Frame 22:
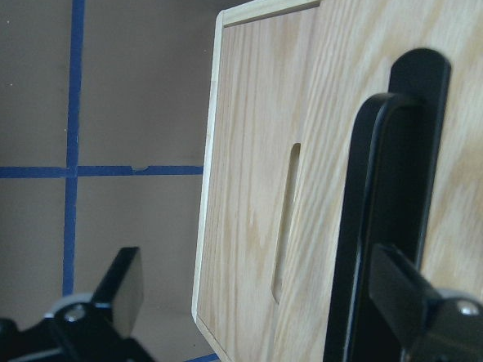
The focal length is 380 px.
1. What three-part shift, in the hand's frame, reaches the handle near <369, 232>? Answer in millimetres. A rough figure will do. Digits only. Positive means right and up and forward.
(52, 6, 14)
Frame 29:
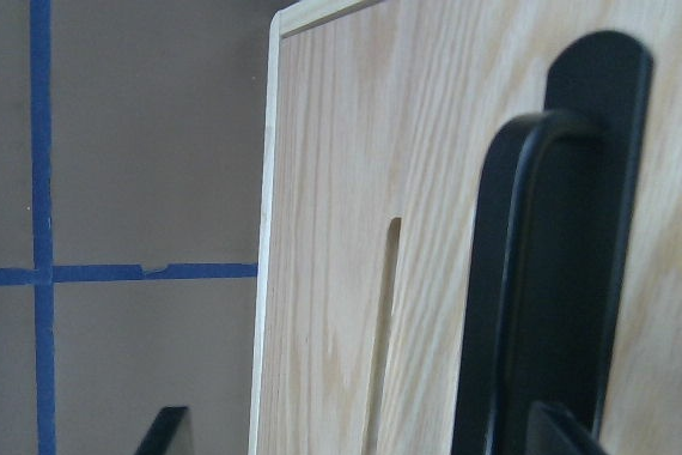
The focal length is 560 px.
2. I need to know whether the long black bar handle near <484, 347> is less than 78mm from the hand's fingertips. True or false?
True.
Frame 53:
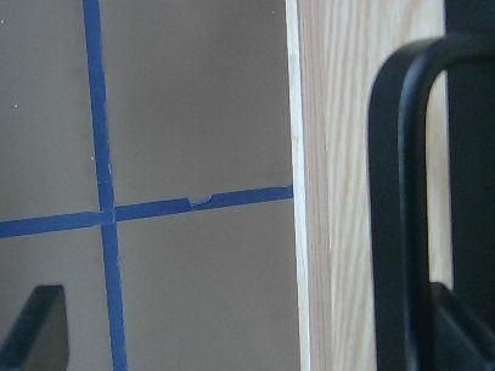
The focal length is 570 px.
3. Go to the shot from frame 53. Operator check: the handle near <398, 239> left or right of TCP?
right
